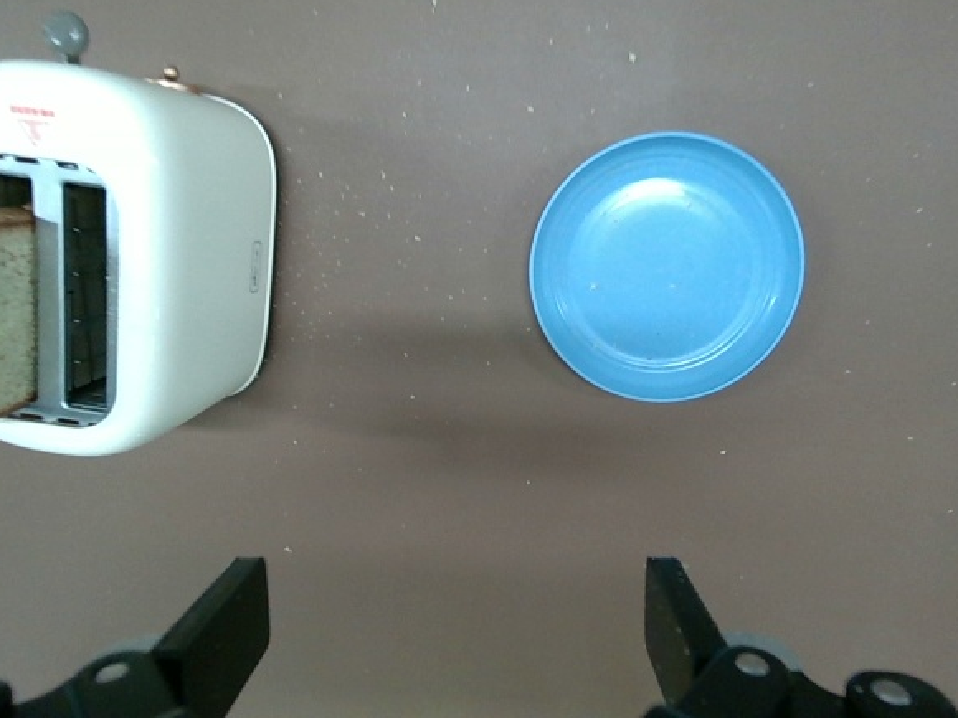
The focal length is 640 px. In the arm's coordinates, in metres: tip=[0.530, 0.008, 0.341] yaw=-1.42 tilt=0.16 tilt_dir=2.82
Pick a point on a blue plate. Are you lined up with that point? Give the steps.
Blue plate: pixel (668, 251)
Where the gripper would land: (518, 307)
Error right in the image ≈ 0.113 m
Error up in the image ≈ 0.045 m
Image right, in the arm's axes = (cos(yaw), sin(yaw)) = (cos(-1.42), sin(-1.42)) = (0.150, -0.989)
Image up, in the arm's axes = (-sin(yaw), cos(yaw)) = (0.989, 0.150)
Move = error right × image right + error up × image up = 0.113 × (0.150, -0.989) + 0.045 × (0.989, 0.150) = (0.061, -0.105) m
New position = tip + move = (0.530, 0.008) + (0.061, -0.105) = (0.591, -0.097) m
Distance to move = √(0.061² + (-0.105)²) = 0.121 m
Lined up (within 0.02 m)? 0.121 ≥ 0.02, so no
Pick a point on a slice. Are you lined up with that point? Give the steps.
Slice: pixel (0, 238)
Where the gripper would land: (518, 307)
Error right in the image ≈ -0.260 m
Error up in the image ≈ 0.074 m
Image right, in the arm's axes = (cos(yaw), sin(yaw)) = (cos(-1.42), sin(-1.42)) = (0.150, -0.989)
Image up, in the arm's axes = (-sin(yaw), cos(yaw)) = (0.989, 0.150)
Move = error right × image right + error up × image up = -0.260 × (0.150, -0.989) + 0.074 × (0.989, 0.150) = (0.034, 0.268) m
New position = tip + move = (0.530, 0.008) + (0.034, 0.268) = (0.564, 0.276) m
Distance to move = √(0.034² + 0.268²) = 0.270 m
Lined up (within 0.02 m)? 0.270 ≥ 0.02, so no
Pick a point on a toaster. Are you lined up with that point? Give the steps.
Toaster: pixel (147, 180)
Where the gripper would land: (518, 307)
Error right in the image ≈ -0.191 m
Error up in the image ≈ 0.102 m
Image right, in the arm's axes = (cos(yaw), sin(yaw)) = (cos(-1.42), sin(-1.42)) = (0.150, -0.989)
Image up, in the arm's axes = (-sin(yaw), cos(yaw)) = (0.989, 0.150)
Move = error right × image right + error up × image up = -0.191 × (0.150, -0.989) + 0.102 × (0.989, 0.150) = (0.072, 0.204) m
New position = tip + move = (0.530, 0.008) + (0.072, 0.204) = (0.602, 0.212) m
Distance to move = √(0.072² + 0.204²) = 0.216 m
Lined up (within 0.02 m)? 0.216 ≥ 0.02, so no
